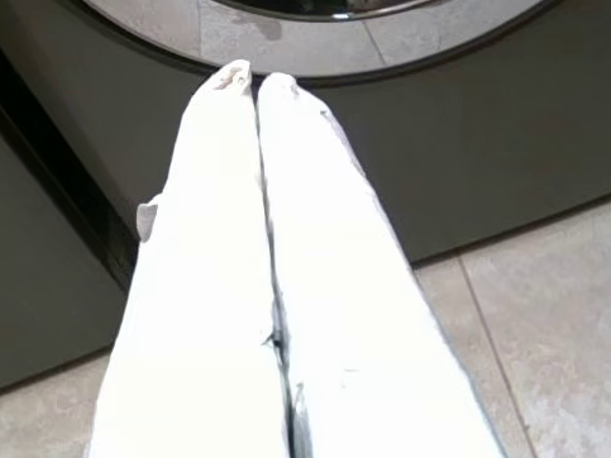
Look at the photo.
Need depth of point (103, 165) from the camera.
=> The camera is 74 centimetres from point (103, 165).
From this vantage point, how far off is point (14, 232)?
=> Depth: 79 centimetres.
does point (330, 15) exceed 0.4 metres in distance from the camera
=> yes
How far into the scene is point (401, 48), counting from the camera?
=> 69 centimetres from the camera.
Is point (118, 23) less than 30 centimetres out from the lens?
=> no
